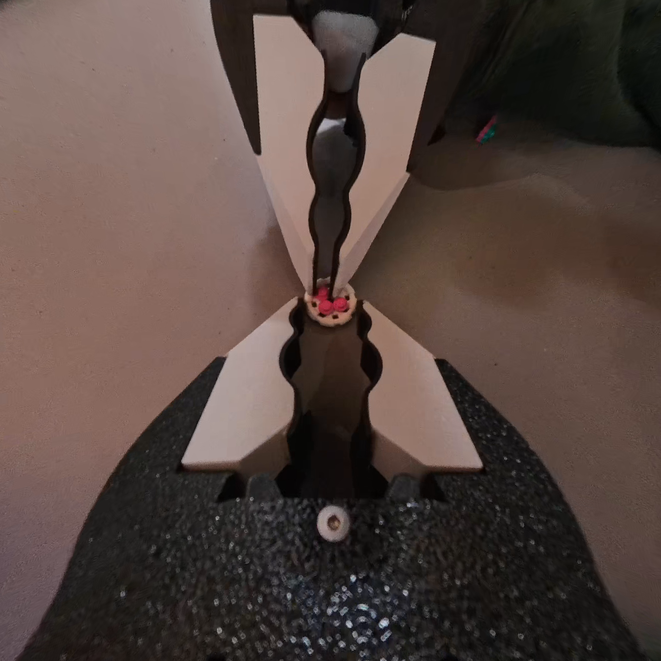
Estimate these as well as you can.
Please tell me the depth of the point at (x=95, y=637) as seen from the camera.
The depth is 3.8cm.
between the point at (x=219, y=375) and the point at (x=348, y=305) which is further from camera
The point at (x=348, y=305) is farther.
How far into the scene is the point at (x=426, y=333), counting from the camera?
Maybe 15.6cm.
The point at (x=191, y=22) is it farther from camera than the point at (x=519, y=379)?
yes
What is the depth value of the point at (x=465, y=150)?
19.9cm from the camera.
Estimate the distance that separates the point at (x=219, y=375) and the point at (x=519, y=379).
About 15.4cm, straight-line.
Next, the distance between the point at (x=95, y=637) and the point at (x=348, y=305).
13.1cm or so.
